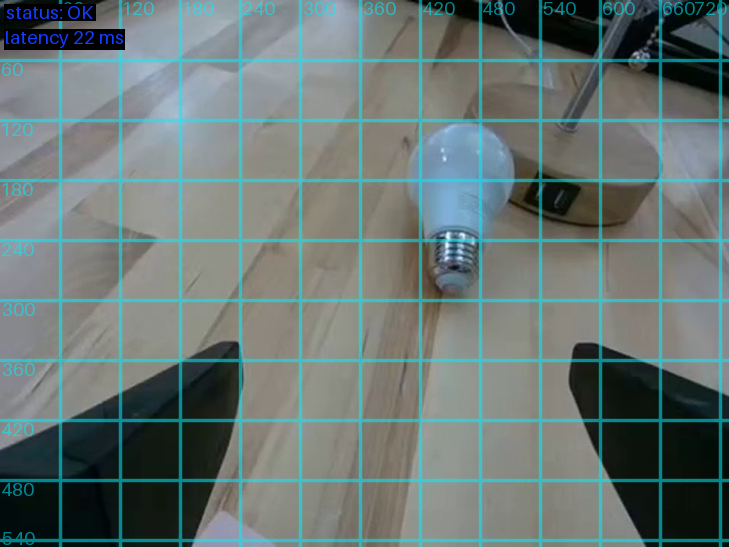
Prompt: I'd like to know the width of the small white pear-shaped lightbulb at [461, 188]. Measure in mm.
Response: Around 44 mm.

